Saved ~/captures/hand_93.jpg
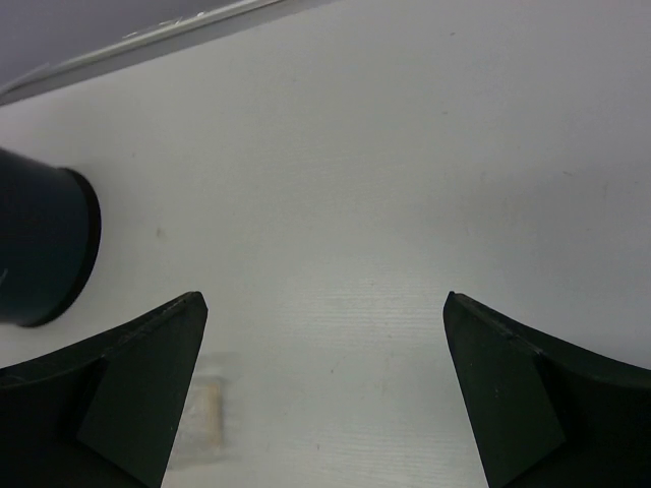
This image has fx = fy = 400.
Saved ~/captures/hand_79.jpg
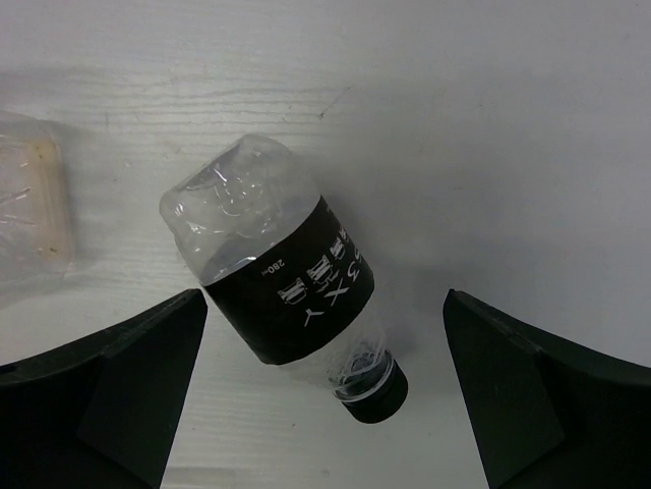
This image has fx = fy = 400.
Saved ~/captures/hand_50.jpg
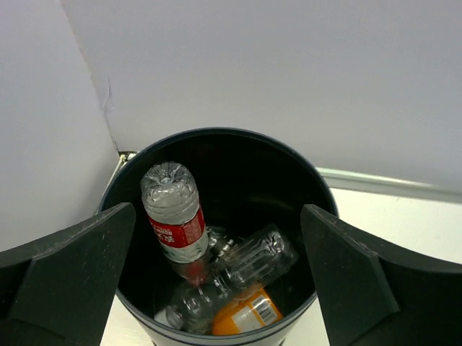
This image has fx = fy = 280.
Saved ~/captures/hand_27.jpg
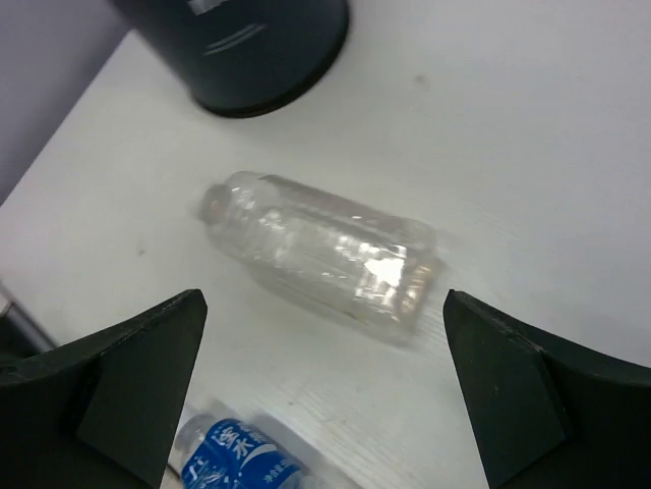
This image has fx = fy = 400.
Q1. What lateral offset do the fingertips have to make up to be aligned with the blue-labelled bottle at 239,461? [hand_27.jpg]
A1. 5.8 cm to the left, approximately.

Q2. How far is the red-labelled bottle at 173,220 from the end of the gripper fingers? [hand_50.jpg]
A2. The red-labelled bottle at 173,220 is 16.1 cm away.

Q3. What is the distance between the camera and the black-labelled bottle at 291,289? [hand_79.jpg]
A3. Roughly 14.0 cm.

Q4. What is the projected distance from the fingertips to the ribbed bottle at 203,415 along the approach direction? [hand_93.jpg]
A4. I'd say 5.3 cm.

